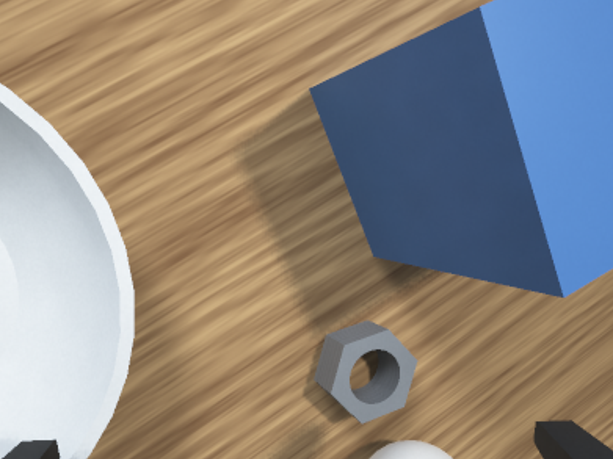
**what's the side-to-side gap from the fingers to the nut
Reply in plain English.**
Close to 3.0 cm to the right.

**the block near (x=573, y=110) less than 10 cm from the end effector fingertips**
yes

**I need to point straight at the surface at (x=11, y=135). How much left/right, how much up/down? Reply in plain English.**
Shift 6.0 cm to the left and 5.6 cm up.

